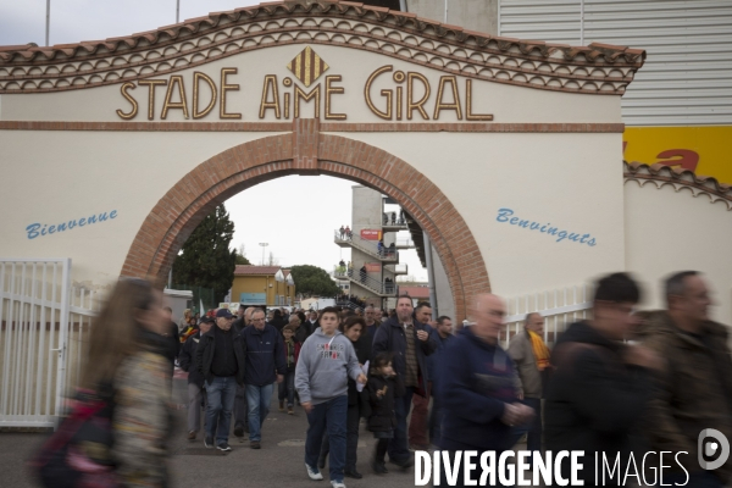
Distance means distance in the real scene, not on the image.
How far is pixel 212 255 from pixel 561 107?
139ft

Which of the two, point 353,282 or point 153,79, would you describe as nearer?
point 153,79

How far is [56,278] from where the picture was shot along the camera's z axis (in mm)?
11109

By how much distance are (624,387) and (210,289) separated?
4436cm

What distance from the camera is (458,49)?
37.8ft

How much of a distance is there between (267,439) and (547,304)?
15.2ft

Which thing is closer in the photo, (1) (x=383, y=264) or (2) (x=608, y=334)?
(2) (x=608, y=334)

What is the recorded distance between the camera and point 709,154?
15367 millimetres

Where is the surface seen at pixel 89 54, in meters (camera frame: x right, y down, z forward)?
(-4.33, -2.97, 11.63)

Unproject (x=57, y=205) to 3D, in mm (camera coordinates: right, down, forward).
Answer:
(-4811, -600, 11602)

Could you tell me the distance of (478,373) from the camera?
4664mm

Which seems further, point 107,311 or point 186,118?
point 186,118

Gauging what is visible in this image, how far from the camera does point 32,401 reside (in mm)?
11023

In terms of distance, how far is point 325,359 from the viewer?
8148 mm

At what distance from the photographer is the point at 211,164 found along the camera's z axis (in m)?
11.6

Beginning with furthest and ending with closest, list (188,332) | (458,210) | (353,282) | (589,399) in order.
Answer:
(353,282), (188,332), (458,210), (589,399)

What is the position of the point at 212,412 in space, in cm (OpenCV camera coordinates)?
(-210, 232, 1020)

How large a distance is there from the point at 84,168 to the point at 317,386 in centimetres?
594

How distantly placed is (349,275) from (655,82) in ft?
142

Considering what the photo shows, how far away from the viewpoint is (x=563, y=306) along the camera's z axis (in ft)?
35.9

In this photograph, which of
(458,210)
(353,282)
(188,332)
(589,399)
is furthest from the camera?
(353,282)

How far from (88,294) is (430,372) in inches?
208

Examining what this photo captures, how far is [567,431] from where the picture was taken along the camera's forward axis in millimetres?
3699
